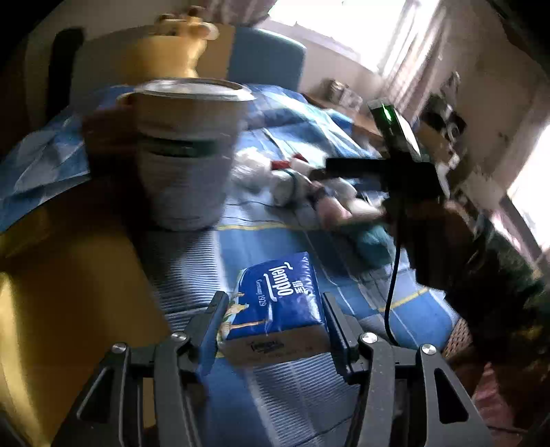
blue tissue pack pixel: <275, 302>
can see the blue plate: No
